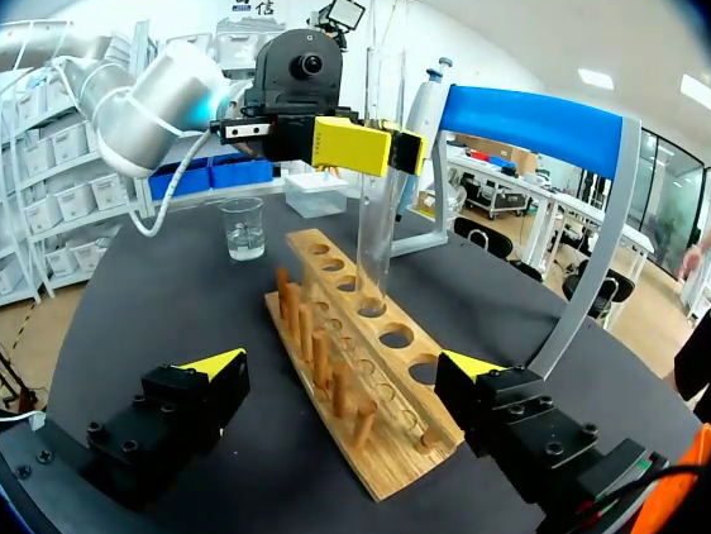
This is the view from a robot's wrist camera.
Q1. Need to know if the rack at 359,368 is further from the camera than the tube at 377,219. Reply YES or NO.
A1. YES

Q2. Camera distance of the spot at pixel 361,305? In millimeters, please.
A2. 184 millimeters

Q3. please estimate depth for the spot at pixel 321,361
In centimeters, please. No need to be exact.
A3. 18 centimeters

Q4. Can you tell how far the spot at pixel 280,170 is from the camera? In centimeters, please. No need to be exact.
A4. 180 centimeters

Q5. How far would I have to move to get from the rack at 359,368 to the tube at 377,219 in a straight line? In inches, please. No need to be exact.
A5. 5 inches

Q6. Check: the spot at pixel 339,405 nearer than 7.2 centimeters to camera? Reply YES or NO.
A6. NO

